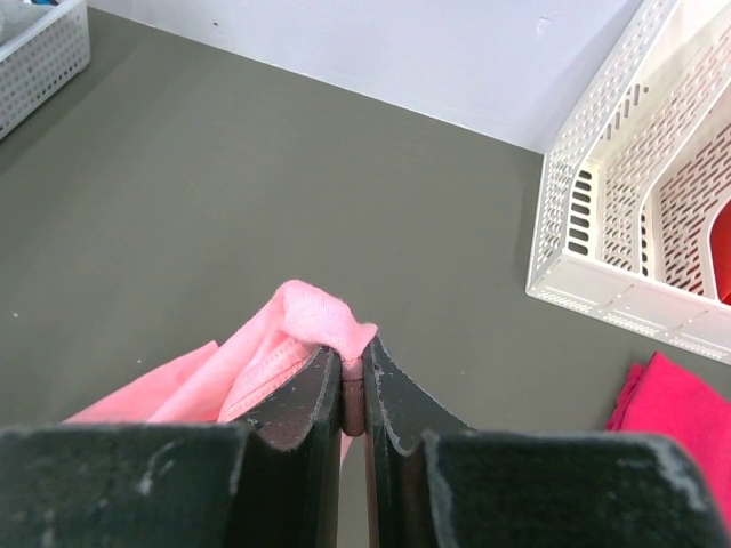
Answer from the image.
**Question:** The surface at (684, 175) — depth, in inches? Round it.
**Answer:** 23 inches.

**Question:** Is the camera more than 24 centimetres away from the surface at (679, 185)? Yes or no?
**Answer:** Yes.

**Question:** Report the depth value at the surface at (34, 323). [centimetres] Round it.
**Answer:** 42 centimetres.

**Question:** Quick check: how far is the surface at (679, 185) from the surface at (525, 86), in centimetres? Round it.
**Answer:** 24 centimetres.

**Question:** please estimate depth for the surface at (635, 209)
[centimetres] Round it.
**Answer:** 50 centimetres.

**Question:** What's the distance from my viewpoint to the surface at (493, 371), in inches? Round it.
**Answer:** 18 inches.

